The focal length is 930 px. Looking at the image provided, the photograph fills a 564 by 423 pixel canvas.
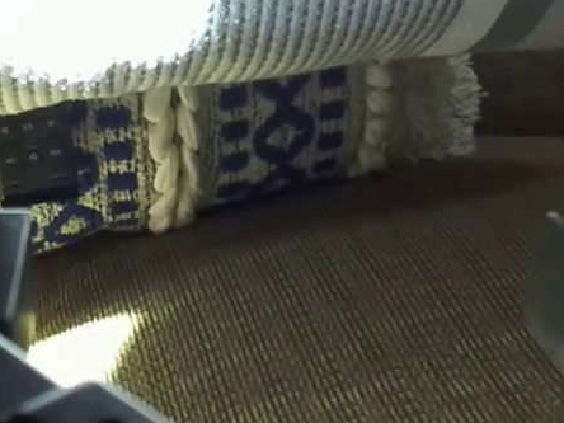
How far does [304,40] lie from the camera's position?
42.0 cm

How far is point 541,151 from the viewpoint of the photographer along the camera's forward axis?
646 mm

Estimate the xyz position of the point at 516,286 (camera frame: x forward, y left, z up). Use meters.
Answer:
(0.502, -0.114, -0.037)

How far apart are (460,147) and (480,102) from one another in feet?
0.318

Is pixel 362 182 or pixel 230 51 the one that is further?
pixel 362 182

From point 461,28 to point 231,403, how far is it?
0.208 m

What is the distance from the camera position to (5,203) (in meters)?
0.514

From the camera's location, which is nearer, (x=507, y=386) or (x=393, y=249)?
(x=507, y=386)

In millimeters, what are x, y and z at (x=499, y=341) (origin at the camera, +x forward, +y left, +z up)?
(472, -99, -60)

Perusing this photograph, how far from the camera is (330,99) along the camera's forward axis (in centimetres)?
57.8

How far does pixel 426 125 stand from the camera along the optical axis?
0.618 m

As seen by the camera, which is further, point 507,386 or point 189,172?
point 189,172

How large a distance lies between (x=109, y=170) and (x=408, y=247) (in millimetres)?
172

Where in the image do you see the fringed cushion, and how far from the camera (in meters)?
(118, 164), 0.536 meters

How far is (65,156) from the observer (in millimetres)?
515

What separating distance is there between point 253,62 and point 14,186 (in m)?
0.168

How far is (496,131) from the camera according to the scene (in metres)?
0.742

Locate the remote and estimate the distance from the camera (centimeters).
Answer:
(34, 153), 50.0 centimeters

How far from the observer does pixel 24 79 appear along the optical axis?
38.0 cm
